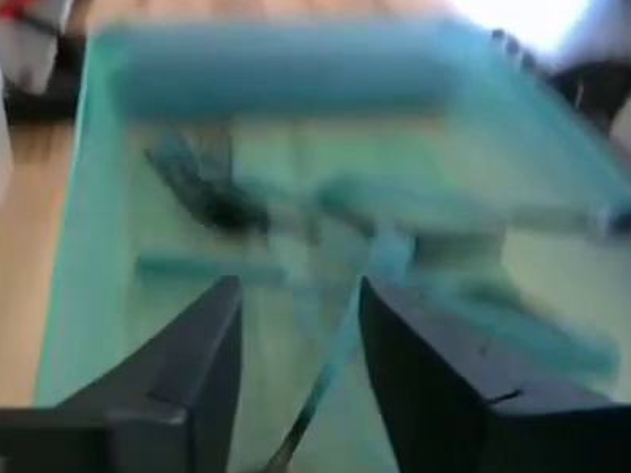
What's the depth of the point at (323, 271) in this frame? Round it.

22 centimetres

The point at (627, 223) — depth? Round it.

18 centimetres

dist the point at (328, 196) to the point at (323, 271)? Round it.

4 centimetres

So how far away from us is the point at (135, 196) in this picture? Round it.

23 centimetres

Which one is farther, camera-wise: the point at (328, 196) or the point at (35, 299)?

the point at (328, 196)

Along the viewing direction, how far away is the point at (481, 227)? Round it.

24 centimetres

